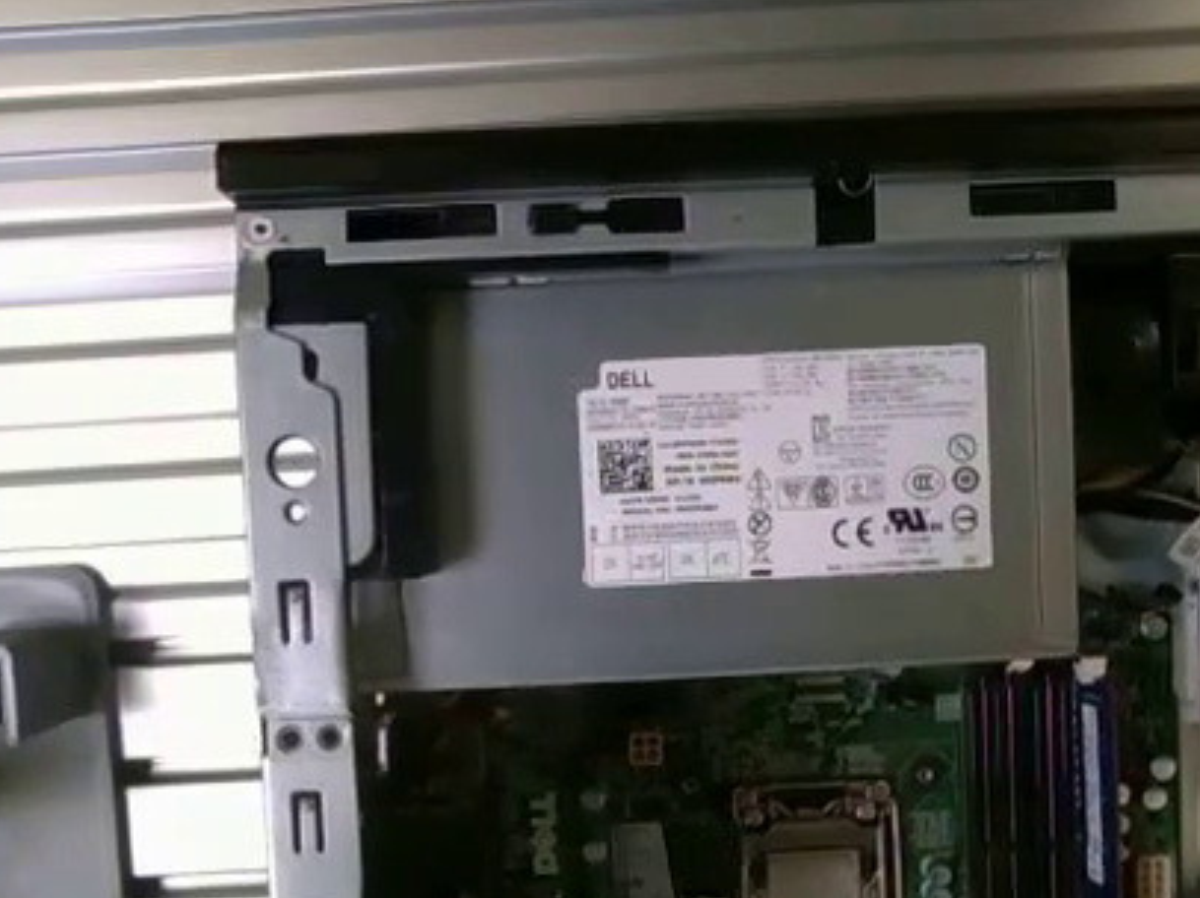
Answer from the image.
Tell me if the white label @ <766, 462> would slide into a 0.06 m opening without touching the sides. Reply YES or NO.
YES
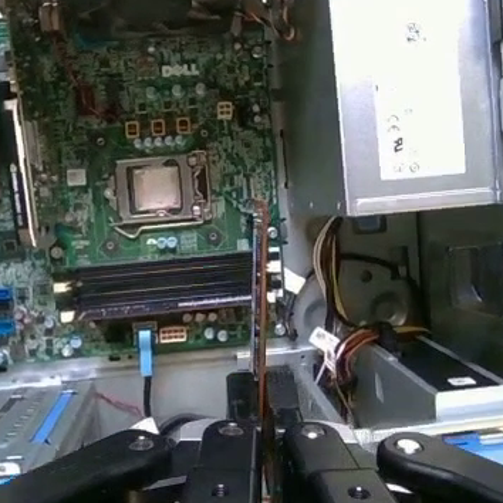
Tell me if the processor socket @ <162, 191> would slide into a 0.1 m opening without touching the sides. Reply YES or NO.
YES
